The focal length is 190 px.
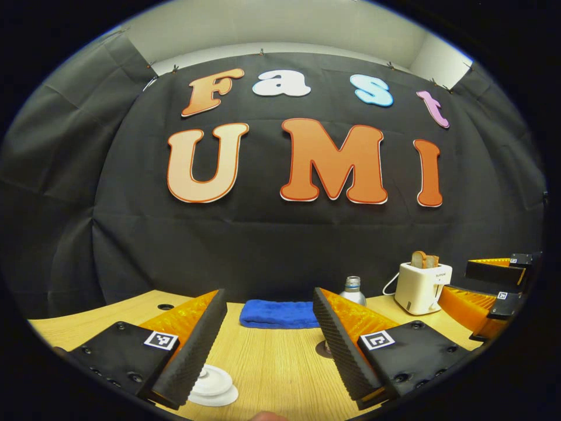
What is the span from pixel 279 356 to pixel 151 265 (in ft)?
1.980

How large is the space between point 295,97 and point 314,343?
0.880 m

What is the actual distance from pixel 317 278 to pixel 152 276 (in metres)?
0.640

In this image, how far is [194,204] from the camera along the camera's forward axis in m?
0.594

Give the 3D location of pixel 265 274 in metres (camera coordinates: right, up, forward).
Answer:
(-0.050, -0.245, 0.597)

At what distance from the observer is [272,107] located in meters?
0.596

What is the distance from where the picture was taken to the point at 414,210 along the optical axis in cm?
54.2

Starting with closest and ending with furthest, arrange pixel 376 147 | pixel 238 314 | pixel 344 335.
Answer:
pixel 344 335 → pixel 238 314 → pixel 376 147

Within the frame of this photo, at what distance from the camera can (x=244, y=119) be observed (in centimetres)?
59.8

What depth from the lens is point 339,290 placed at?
584 mm

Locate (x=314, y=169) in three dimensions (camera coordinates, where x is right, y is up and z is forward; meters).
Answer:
(0.111, 0.150, 0.582)

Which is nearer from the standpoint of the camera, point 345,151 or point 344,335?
point 344,335

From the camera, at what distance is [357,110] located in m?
0.584

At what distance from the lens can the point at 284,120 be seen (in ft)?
1.931

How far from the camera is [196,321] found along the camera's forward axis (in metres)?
0.080

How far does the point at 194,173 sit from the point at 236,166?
0.528ft

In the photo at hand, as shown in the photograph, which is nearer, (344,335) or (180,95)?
(344,335)

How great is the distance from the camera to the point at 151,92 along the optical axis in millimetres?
602

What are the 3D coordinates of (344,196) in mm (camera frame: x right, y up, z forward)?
(208, 51, 580)

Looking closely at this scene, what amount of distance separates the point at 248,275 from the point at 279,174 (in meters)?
0.397

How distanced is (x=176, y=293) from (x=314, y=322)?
21.05 inches

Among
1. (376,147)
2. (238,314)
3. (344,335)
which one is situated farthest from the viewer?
(376,147)

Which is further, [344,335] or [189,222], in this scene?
[189,222]
